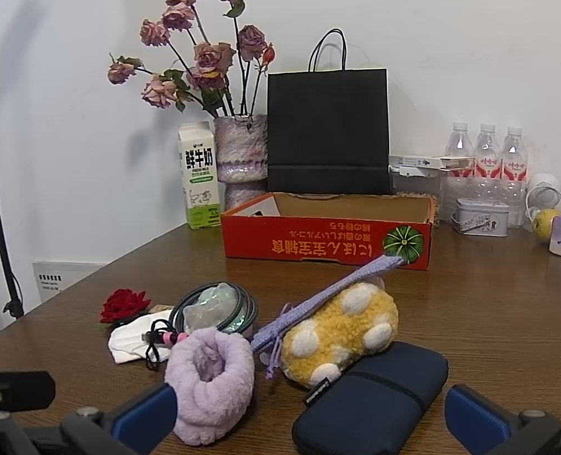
### Please report the distance between the lens and the point at (533, 310). Measure in mm. Format: JSON
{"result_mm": 423}

### Depth reading at the point at (261, 395)? Measure in mm. Format: JSON
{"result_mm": 312}

### What's the distance to the point at (502, 273) from the camera position? Measure in mm. Format: JSON
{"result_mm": 549}

### What is the depth value of the point at (100, 7)? Measure in mm. Format: JSON
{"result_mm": 1032}

### Compare the depth of the point at (334, 406) and the point at (75, 217); which is closer to the camera? Format: JSON
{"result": "point at (334, 406)"}

### Say how far the point at (533, 401) is from the point at (75, 217). Measure in mm. Format: JSON
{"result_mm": 1313}

### The point at (533, 401) is how far from the camera? Measure in mm. Format: JSON
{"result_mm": 267}

